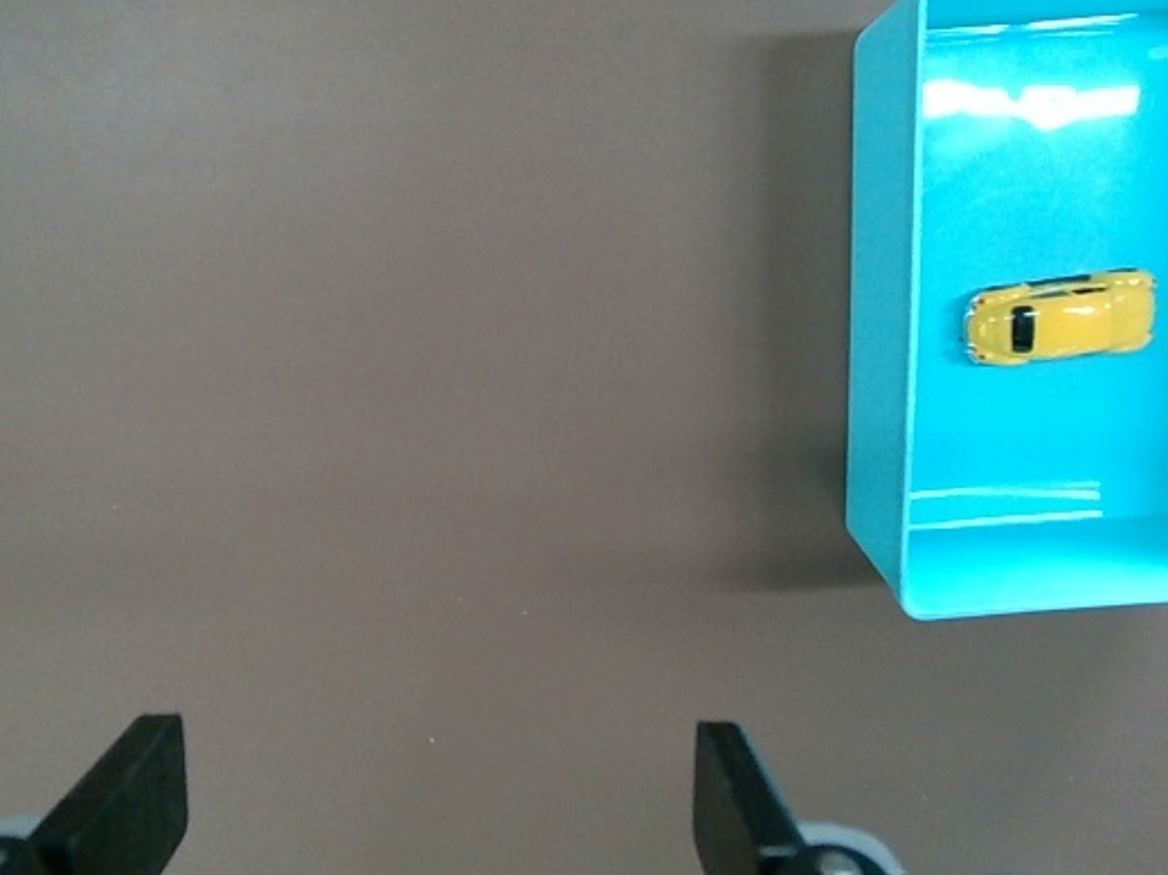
The yellow beetle car at pixel <1081, 313> measures 45 millimeters across.
At its longest, the yellow beetle car at pixel <1081, 313> measures roughly 101 millimeters.
